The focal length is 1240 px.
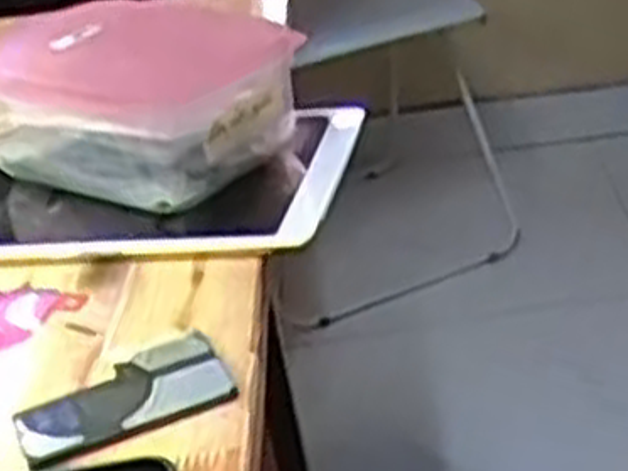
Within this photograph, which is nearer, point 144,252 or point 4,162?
point 144,252

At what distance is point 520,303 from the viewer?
66.68 inches

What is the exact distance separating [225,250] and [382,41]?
105.0 centimetres

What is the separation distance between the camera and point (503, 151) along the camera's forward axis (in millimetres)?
1851

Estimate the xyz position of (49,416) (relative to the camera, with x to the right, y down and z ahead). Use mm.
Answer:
(-108, 75, 534)

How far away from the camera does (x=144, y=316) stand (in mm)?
610

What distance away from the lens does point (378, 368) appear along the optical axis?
5.638 ft

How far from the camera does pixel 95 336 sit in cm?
59.6

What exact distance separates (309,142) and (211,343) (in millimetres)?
191

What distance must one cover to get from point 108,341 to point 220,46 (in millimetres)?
193

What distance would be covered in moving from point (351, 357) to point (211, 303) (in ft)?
3.665

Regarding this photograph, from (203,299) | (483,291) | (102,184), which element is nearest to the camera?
(203,299)

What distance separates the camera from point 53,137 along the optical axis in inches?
26.64

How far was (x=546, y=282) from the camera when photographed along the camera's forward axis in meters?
1.709

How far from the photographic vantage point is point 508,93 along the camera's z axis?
1.841m

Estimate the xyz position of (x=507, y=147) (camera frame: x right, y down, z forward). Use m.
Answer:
(0.290, -0.133, 1.850)

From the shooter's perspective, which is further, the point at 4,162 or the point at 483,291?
the point at 483,291

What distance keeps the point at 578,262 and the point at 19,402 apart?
1270mm

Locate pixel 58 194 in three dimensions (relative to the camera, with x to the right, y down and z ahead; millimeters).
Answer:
(-137, -22, 702)

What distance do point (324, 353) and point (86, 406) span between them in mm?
1191

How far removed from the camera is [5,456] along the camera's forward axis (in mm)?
519

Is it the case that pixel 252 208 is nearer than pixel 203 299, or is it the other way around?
pixel 203 299

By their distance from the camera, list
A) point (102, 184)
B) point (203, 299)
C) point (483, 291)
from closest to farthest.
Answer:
point (203, 299), point (102, 184), point (483, 291)
